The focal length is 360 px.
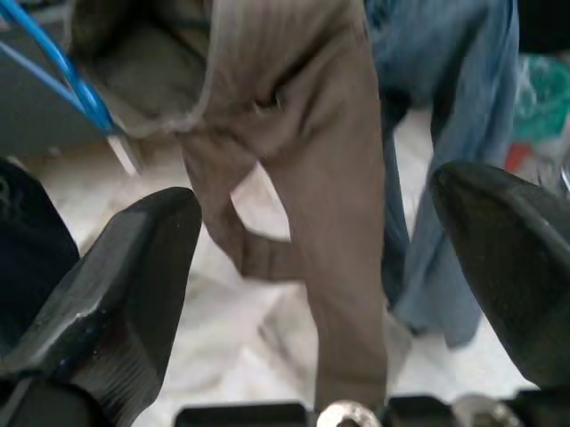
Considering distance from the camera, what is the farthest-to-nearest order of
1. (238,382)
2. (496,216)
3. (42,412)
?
1. (238,382)
2. (496,216)
3. (42,412)

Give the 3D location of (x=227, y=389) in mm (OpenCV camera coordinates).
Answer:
(-124, 383, 753)

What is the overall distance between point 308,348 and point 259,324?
12.9 centimetres

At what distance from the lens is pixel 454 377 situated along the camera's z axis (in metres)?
0.706

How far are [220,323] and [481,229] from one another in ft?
2.772

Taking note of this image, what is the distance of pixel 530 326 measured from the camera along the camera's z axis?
0.068m

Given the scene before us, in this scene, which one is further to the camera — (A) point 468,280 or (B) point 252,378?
(B) point 252,378

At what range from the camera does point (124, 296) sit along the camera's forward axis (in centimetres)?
6.1

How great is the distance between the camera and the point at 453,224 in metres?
0.091

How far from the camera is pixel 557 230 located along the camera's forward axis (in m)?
0.062

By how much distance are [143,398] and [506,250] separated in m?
0.079

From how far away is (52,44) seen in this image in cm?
17.7

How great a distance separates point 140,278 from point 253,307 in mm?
840

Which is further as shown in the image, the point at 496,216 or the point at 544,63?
the point at 544,63

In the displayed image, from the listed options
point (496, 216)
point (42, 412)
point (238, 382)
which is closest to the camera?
point (42, 412)

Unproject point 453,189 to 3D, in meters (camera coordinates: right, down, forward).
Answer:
(0.042, -0.005, 0.090)

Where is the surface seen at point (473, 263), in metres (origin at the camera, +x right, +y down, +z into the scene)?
(0.045, 0.013, 0.085)

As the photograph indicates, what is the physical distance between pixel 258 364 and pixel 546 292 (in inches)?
31.20

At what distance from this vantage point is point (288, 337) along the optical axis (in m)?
0.808

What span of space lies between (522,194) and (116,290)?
3.11 inches

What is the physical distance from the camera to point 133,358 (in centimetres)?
6.7

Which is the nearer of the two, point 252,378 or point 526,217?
point 526,217

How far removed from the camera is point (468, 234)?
0.084 metres
